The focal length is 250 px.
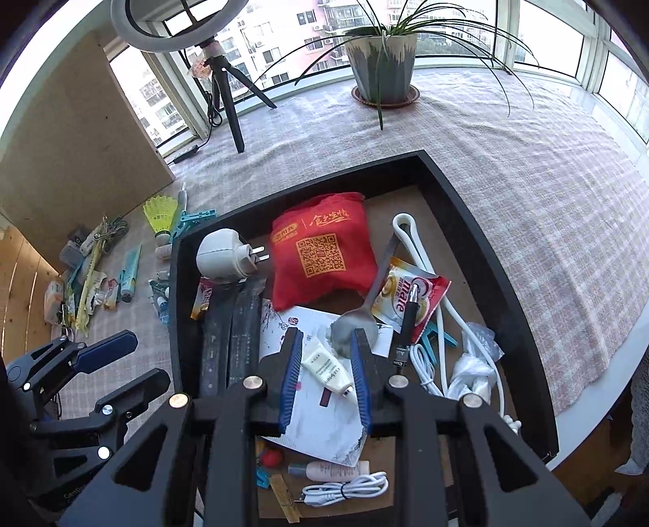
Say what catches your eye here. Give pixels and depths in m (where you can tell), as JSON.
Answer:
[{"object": "red pouch", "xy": [321, 251], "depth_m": 0.212}, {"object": "spoon", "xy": [353, 324]}, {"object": "white plug adapter", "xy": [221, 256], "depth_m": 0.232}, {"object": "small white tube", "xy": [329, 369], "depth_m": 0.177}, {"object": "black tray", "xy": [292, 187]}]

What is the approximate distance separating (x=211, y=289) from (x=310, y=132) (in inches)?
11.63

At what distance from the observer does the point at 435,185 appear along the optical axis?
0.24m

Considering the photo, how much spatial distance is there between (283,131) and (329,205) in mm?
250

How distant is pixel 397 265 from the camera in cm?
21.8

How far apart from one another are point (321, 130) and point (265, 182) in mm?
136

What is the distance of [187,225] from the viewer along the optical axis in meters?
0.32

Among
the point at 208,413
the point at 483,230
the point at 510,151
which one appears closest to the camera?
the point at 208,413

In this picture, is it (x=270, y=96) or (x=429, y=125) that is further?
(x=270, y=96)

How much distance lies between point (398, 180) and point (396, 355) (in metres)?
0.20

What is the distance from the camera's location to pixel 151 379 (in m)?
0.11

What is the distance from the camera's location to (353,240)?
22.3 cm

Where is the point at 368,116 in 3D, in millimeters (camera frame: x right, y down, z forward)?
(75, -266, 369)

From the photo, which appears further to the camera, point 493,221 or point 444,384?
point 493,221

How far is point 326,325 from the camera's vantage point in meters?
0.20

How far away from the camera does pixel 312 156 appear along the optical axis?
34.6 centimetres

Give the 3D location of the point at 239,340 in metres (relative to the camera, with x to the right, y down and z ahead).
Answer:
(-0.071, 0.059, 0.194)

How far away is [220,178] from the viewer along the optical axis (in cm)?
37.2
